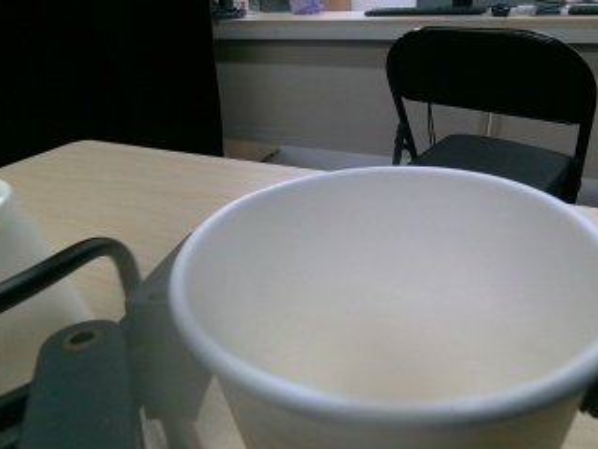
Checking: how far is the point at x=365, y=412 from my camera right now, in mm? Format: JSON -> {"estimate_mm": 44}
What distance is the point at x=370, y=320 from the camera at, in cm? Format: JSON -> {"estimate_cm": 9.6}
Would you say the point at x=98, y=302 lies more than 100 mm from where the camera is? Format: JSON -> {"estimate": true}
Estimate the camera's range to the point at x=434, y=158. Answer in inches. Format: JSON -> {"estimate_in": 41.4}
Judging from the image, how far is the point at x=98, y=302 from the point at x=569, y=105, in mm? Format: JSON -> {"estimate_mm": 817}
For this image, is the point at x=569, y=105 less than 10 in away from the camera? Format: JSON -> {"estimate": false}
